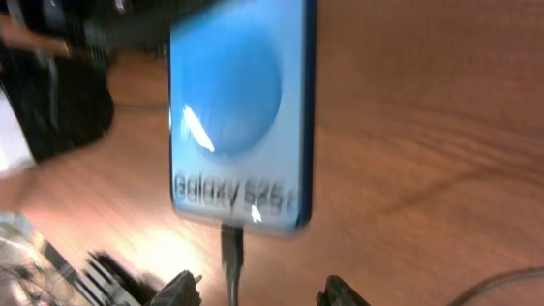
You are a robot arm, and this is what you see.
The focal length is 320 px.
For a straight-on approach to the phone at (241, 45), shift the end effector 0.8 centimeters left and 6.6 centimeters up.
Counting only the direction the gripper points, the phone is ahead of the jaw tips by 6.5 centimeters.
